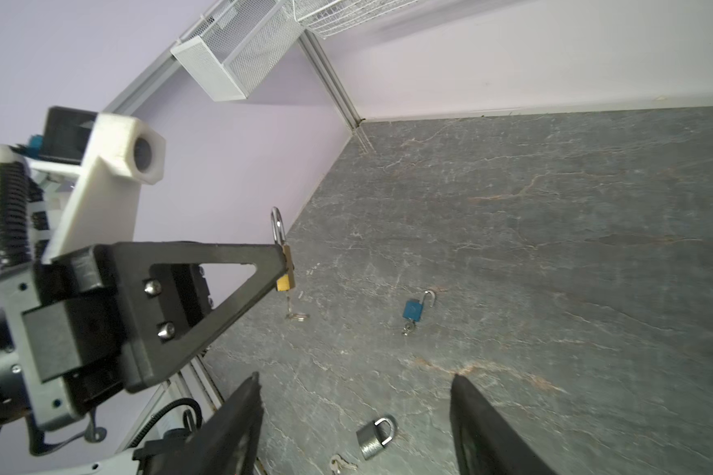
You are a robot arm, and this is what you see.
In this photo, which way must the blue lock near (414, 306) travel vertically to reach the grey padlock: up or down?
=> down
keeping the gripper still, which horizontal direction in the frame should the grey padlock go to line up with it?
=> left
If the gripper moves 10 inches straight forward, do its fingertips overshoot the position level with the grey padlock? Write 1 for yes and 0 for no.
=> 1
Assume the blue lock stays where it is. Does the gripper need to move right to align with it? Write 1 for yes and 0 for no.
=> 1
